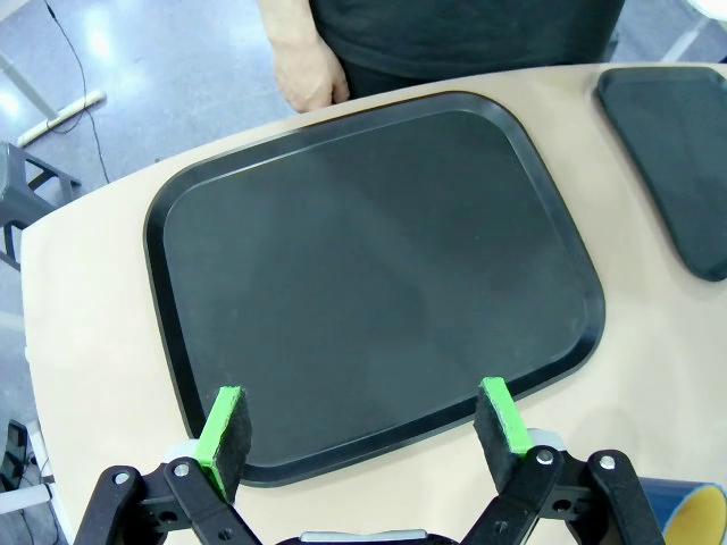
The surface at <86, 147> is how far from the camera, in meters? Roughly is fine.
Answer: 1.32 meters
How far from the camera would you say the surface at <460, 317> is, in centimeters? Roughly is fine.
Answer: 31 centimeters
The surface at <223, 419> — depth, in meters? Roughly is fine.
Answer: 0.11 meters
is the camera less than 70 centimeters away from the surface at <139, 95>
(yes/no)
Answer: no
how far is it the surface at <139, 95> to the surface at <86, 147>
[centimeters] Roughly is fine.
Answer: 29 centimeters
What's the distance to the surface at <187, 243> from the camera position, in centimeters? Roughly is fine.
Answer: 32 centimeters
